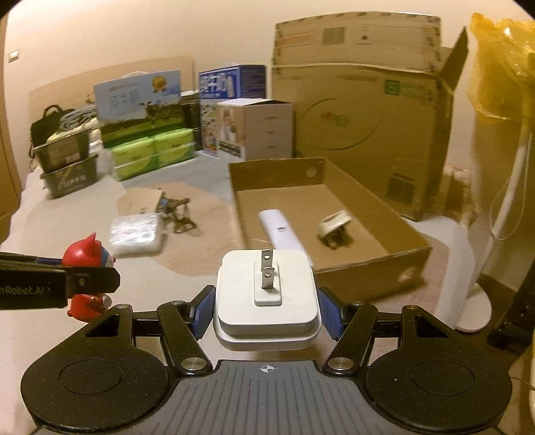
### Leaving out the nearer of the white plug adapter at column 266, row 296 and the white remote to the camera, is the white remote the one left?
yes

### Which wording, closer to or farther from, turns 'the white plug adapter is ___ the lens than the white remote' into an incorrect statement?
farther from

